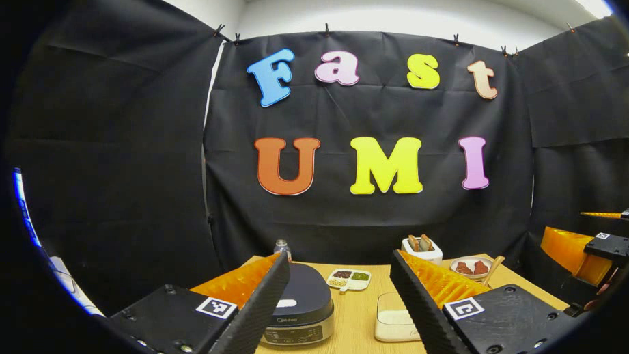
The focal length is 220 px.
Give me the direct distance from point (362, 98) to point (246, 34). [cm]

Straight line: 94.0 cm.

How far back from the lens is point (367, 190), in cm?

Approximately 95.2 cm.

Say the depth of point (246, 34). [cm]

Roughly 108.2 cm from the viewpoint.

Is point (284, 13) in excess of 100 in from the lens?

no

